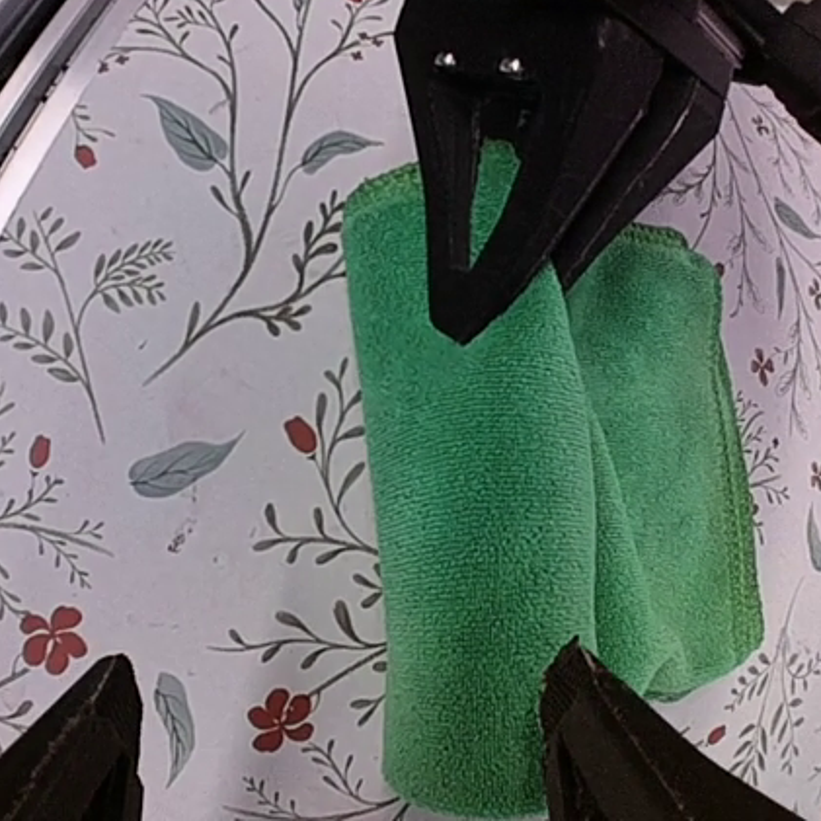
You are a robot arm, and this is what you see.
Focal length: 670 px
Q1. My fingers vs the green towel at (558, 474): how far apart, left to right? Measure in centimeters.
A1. 4.4 centimeters to the right

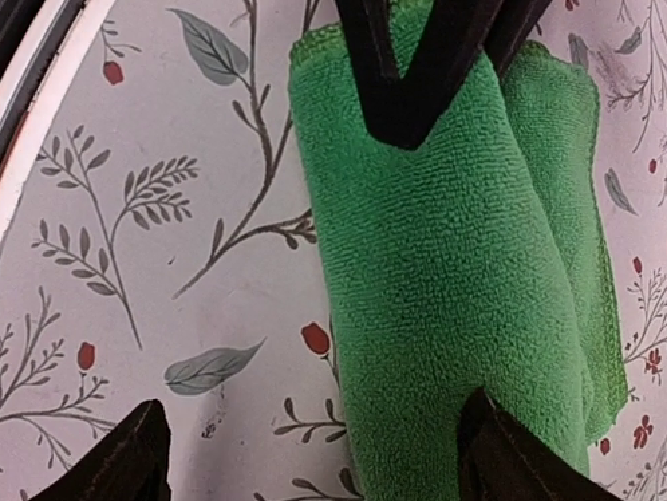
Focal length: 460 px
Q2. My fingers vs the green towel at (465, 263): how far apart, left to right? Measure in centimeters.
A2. 3.3 centimeters to the right

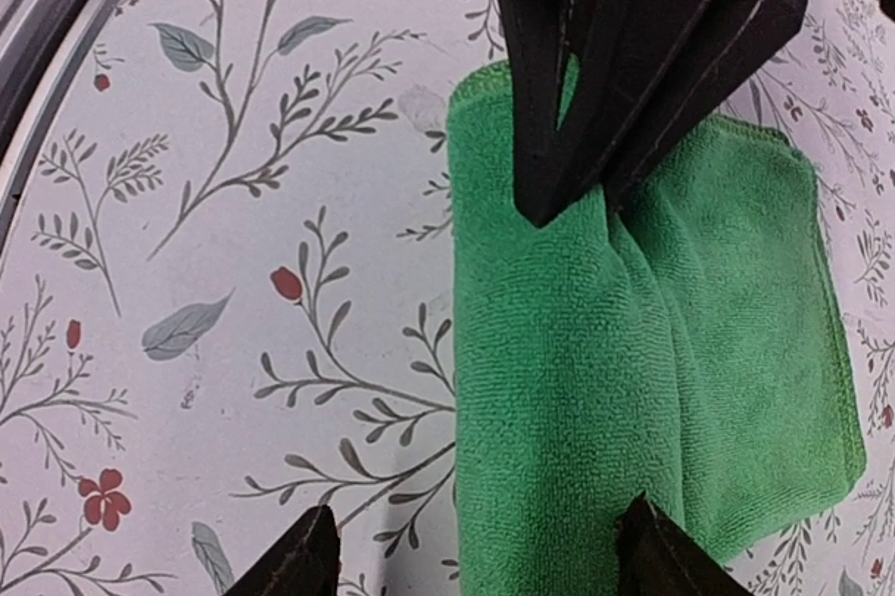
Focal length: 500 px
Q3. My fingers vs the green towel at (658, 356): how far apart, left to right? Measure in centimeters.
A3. 4.1 centimeters to the right

